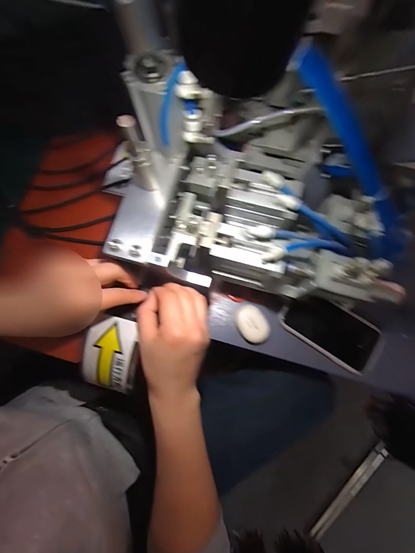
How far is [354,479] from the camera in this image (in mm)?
683

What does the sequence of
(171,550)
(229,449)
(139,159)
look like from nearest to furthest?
(139,159)
(171,550)
(229,449)

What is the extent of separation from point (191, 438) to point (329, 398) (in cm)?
29.4

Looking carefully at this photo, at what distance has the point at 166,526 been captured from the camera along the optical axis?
9.82 inches

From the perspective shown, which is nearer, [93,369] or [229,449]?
[93,369]

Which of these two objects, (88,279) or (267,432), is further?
(267,432)

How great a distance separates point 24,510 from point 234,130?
0.37 meters

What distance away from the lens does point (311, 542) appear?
64.1 centimetres

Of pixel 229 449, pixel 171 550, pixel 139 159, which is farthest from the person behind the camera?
pixel 229 449

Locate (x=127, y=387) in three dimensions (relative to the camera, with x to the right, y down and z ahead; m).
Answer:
(-0.095, 0.131, 0.305)

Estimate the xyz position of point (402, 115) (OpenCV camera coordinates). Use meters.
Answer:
(0.161, -0.133, 0.212)

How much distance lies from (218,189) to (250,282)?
125 millimetres

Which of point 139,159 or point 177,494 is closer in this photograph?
point 139,159

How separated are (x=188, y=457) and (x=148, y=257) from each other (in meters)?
0.21

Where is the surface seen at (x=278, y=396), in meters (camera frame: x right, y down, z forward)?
(0.128, 0.218, 0.465)

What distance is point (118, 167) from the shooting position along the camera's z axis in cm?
34.7

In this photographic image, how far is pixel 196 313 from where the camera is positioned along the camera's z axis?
0.867 ft

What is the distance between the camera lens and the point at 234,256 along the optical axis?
28.2cm

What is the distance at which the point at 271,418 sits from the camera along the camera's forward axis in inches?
17.82

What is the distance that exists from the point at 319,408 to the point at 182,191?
422mm

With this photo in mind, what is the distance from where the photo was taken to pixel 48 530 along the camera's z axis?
17.5 cm

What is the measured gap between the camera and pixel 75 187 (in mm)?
343

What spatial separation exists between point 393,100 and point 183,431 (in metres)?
0.35
